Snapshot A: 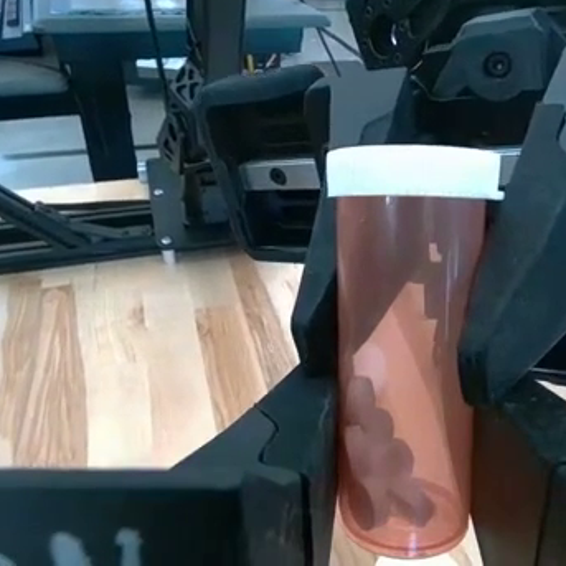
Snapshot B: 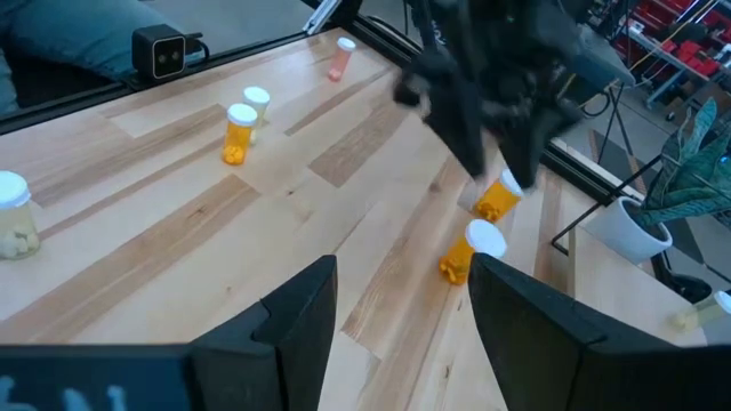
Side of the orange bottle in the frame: left.
